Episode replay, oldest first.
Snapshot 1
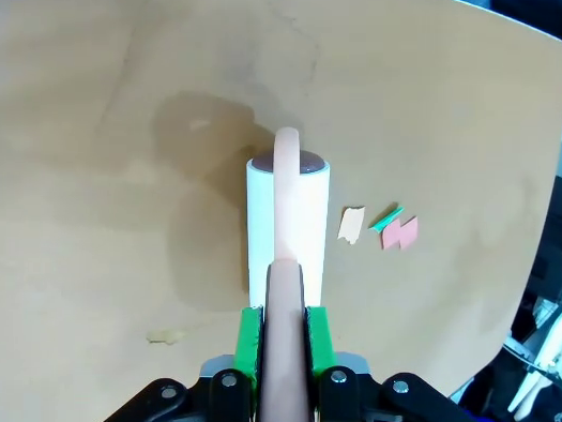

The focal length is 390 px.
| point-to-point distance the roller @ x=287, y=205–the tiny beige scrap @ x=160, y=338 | 5.5in |
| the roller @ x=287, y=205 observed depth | 6.2in |
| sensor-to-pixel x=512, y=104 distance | 14.3in |
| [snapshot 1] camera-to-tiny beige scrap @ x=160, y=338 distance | 9.3in |
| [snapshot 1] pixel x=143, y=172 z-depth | 7.7in |
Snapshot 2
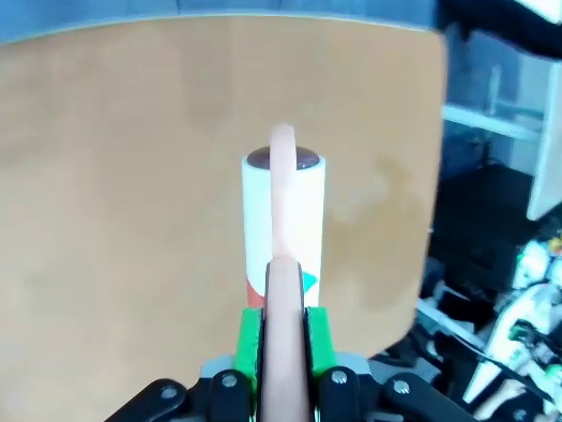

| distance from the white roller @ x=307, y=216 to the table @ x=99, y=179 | 9.6in |
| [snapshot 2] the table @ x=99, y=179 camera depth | 13.1in |
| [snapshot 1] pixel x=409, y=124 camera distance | 11.2in |
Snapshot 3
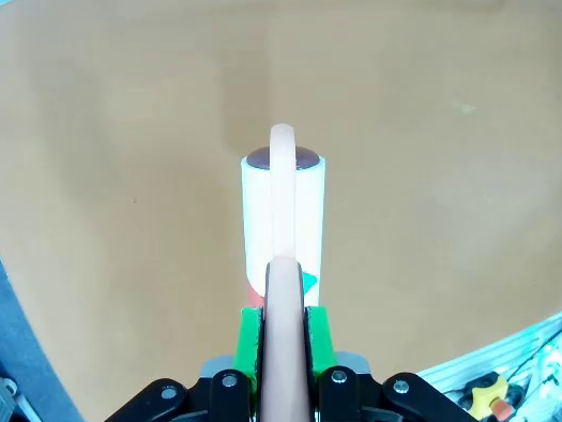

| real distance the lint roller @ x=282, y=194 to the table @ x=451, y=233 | 15.3in |
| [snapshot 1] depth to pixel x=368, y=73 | 9.7in |
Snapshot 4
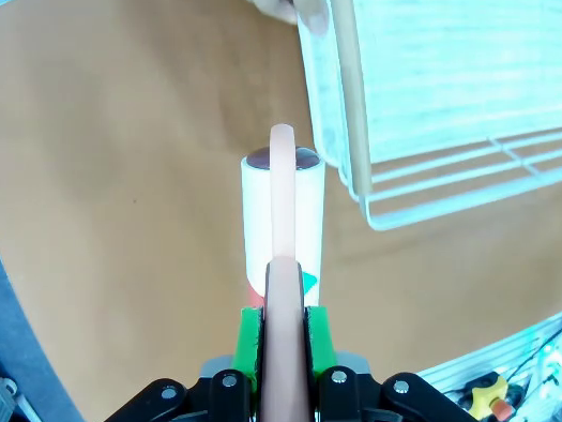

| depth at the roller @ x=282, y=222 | 6.1in |
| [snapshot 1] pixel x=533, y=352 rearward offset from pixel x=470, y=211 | 42.7in |
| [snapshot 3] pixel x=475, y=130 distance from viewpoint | 17.0in |
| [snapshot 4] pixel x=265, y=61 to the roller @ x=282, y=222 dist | 10.7in |
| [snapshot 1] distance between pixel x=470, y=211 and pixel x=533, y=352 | 63.3in |
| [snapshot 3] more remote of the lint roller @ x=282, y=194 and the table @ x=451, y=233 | the table |
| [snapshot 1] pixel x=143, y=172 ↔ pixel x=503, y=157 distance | 14.9in |
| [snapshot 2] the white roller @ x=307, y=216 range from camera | 6.8in |
